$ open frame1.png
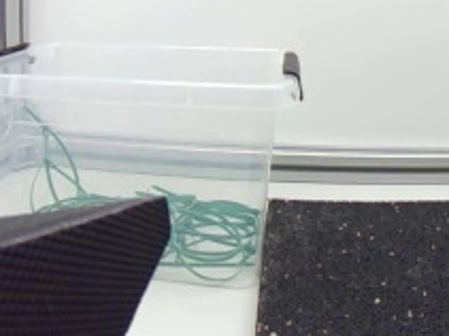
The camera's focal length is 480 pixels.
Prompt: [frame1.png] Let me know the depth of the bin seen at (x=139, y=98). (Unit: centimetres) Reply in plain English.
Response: It's 32.8 cm away.

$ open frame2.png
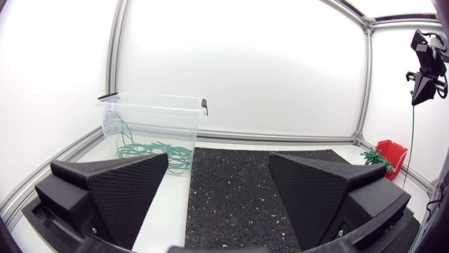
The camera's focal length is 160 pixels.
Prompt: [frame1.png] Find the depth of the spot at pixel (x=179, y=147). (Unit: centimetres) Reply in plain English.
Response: About 34.7 cm from the camera.

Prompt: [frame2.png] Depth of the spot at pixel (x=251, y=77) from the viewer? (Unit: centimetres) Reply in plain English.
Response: Depth: 61.0 cm.

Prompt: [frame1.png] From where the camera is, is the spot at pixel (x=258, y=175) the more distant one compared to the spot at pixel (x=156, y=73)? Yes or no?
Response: No.

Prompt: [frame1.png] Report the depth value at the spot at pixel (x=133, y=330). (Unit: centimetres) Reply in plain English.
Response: Estimated at 34.7 cm.

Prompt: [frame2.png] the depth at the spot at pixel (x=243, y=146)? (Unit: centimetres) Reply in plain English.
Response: Maybe 60.4 cm.

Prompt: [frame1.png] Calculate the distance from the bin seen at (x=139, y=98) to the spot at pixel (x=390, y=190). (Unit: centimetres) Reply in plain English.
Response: Best guess: 37.1 cm.

